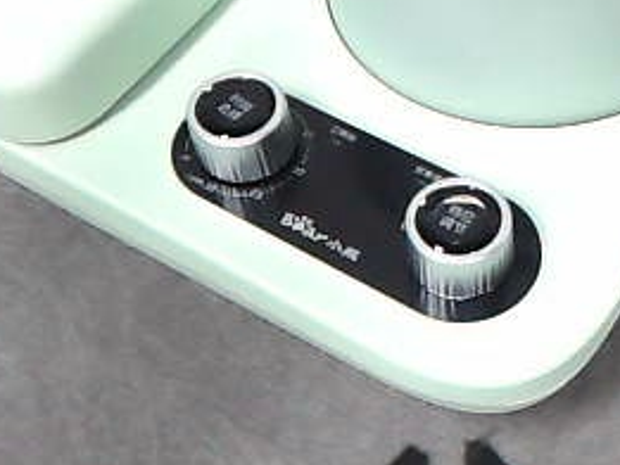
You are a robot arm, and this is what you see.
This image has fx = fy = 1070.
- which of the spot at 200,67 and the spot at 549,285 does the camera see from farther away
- The spot at 200,67.
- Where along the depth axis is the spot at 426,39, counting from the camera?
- 34 cm.
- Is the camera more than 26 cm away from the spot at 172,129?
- Yes.
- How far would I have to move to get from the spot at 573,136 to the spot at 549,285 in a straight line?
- 6 cm.
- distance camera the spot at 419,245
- 32 cm.
